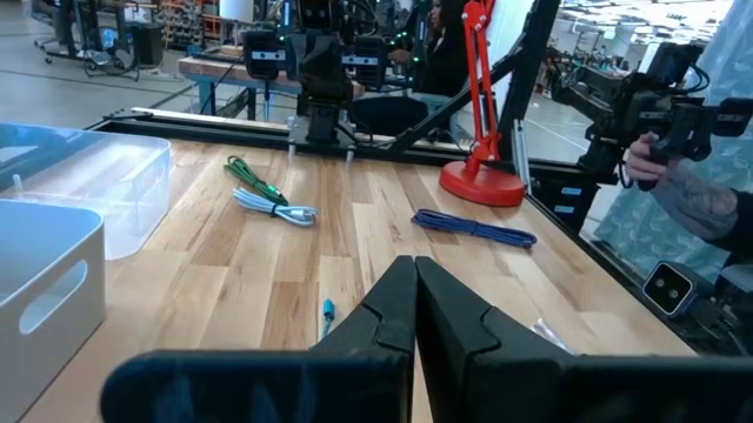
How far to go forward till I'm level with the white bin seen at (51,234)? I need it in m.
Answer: around 0.159 m
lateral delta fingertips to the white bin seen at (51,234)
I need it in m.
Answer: left: 0.253 m
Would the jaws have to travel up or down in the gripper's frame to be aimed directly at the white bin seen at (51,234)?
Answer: down
